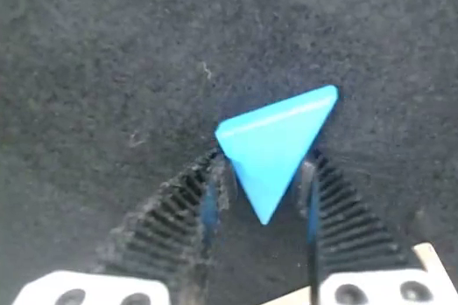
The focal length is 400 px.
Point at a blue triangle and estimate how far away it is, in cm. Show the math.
Position in the image: (267, 142)
Edges: (233, 118), (303, 157)
Apparent size = √((303 − 233)² + (157 − 118)²) = 80 px
Real size ≈ 2.4 cm
Distance from the camera = focal length × real size ÷ apparent size = 400 × 2.4 ÷ 80 = 12.0 cm
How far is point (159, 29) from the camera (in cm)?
11.2
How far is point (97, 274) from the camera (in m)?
0.077
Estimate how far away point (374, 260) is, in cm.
8.4
